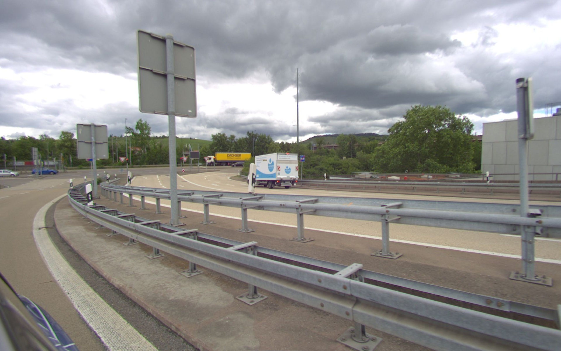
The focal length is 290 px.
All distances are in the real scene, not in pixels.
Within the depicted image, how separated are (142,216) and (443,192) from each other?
16483 mm

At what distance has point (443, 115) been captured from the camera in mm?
49427

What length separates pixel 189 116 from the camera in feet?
20.6

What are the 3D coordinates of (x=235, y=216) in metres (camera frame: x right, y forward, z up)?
(-1.15, 8.14, -1.14)

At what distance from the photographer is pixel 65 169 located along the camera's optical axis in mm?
78415

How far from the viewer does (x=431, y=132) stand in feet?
164

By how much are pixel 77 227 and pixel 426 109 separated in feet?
197

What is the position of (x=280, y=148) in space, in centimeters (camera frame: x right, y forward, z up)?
(112, 6814, 595)

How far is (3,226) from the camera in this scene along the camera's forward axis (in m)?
9.21

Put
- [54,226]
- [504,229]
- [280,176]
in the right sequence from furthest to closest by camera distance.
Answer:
[280,176] > [54,226] > [504,229]

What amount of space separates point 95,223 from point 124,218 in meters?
1.82

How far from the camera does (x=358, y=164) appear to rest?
77.2m

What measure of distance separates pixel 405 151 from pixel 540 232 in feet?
175

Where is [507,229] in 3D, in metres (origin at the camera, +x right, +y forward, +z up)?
(2.39, 3.01, -0.55)

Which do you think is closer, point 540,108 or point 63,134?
point 540,108

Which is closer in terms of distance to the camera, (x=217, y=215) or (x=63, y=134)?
(x=217, y=215)

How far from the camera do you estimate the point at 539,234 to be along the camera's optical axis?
2544 mm

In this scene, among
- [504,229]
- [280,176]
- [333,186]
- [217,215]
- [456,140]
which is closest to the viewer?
[504,229]

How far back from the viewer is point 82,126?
13794mm

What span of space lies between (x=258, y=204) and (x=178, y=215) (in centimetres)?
376

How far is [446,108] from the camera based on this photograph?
49.3 metres

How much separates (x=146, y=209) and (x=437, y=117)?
2187 inches

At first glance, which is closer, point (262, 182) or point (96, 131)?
point (96, 131)
